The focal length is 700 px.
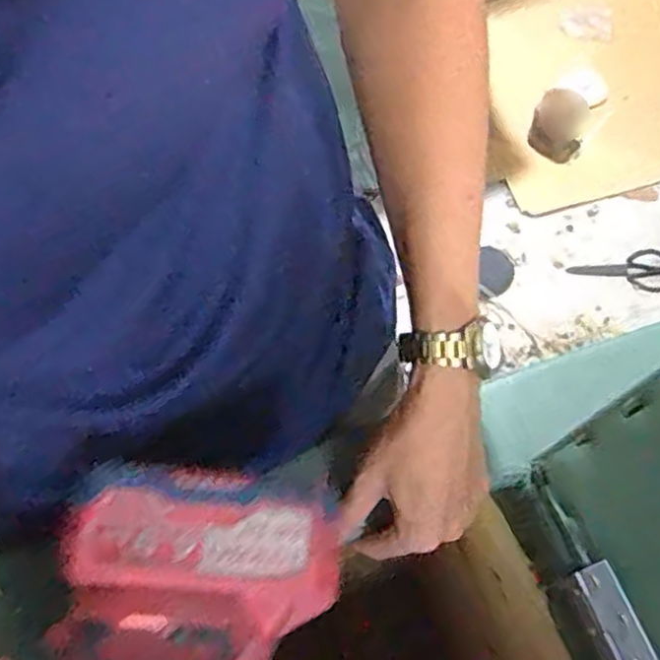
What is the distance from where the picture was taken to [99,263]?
0.864 feet

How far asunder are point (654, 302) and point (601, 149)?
0.415m

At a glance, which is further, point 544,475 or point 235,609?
point 544,475

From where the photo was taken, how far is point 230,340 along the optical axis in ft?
1.140

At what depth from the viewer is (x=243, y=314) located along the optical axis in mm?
346

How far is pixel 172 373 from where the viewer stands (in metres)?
0.328

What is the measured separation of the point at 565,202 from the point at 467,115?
4.001ft

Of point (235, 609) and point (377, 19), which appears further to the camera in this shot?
point (377, 19)

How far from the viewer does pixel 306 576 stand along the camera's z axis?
11.70 inches

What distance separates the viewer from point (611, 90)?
1.623 m

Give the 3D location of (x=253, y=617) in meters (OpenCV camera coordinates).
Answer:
(-0.032, 0.120, 0.291)

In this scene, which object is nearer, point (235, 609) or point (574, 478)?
point (235, 609)

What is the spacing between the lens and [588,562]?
16.81 inches

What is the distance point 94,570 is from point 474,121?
29.1cm

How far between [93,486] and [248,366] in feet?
0.336

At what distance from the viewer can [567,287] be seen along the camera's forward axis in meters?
1.398

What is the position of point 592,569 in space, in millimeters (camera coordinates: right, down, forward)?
(164, 150, 424)

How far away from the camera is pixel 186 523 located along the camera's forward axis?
30.3 cm

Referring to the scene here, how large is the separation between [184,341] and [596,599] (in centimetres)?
30.2

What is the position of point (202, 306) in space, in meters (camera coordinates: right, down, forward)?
(-0.057, -0.010, 0.321)

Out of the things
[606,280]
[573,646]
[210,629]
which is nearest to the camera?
[210,629]

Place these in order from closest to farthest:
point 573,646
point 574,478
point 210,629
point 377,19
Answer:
point 210,629, point 377,19, point 574,478, point 573,646

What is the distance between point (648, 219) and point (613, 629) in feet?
4.078
